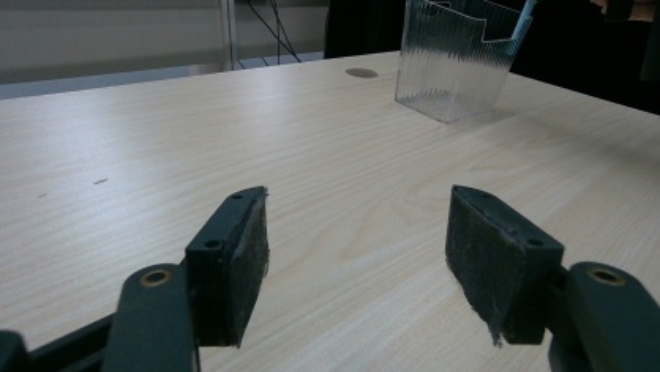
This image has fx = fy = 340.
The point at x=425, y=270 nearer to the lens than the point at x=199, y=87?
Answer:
Yes
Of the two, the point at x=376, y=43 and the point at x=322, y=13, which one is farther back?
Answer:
The point at x=322, y=13
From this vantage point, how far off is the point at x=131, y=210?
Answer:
21.4 cm
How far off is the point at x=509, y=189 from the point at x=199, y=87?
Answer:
34.4 cm
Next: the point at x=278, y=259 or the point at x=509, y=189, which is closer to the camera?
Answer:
The point at x=278, y=259
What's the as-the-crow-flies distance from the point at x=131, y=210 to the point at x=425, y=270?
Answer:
18.2 cm
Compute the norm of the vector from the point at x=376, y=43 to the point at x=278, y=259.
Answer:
135.8 cm
